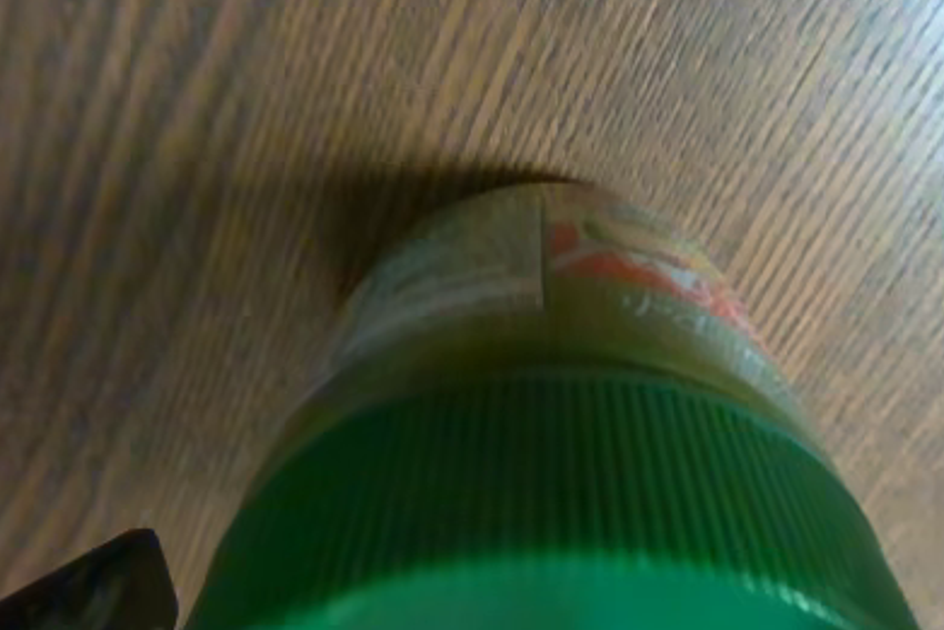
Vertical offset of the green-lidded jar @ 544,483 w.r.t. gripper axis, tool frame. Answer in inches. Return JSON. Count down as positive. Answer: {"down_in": -1.5}
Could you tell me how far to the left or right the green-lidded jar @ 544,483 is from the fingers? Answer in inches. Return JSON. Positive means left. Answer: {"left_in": 0.1}
